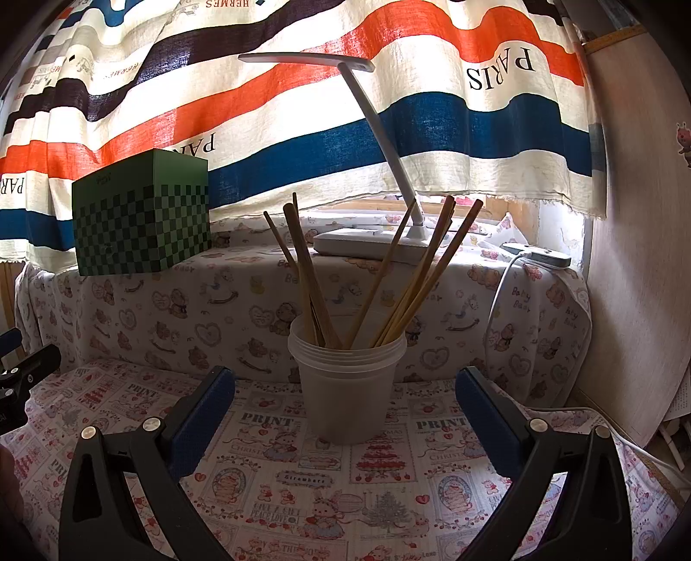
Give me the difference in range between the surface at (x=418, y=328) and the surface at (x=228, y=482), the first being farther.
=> 4.8 inches more distance.
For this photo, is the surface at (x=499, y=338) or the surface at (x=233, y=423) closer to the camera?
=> The surface at (x=233, y=423) is nearer the lens.
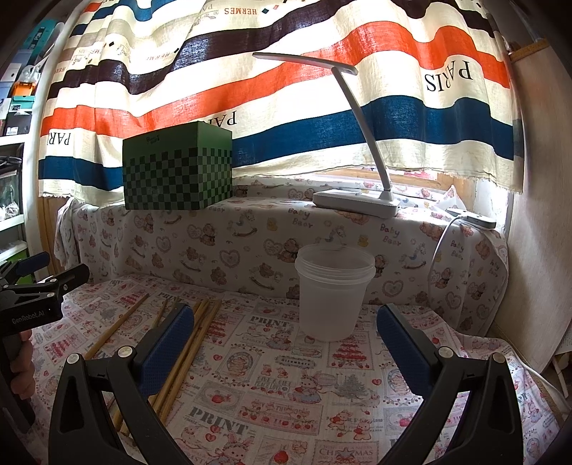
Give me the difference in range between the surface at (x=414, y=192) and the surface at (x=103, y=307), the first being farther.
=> 5.3 inches more distance.
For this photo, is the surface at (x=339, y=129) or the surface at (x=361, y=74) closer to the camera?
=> The surface at (x=361, y=74) is nearer the lens.
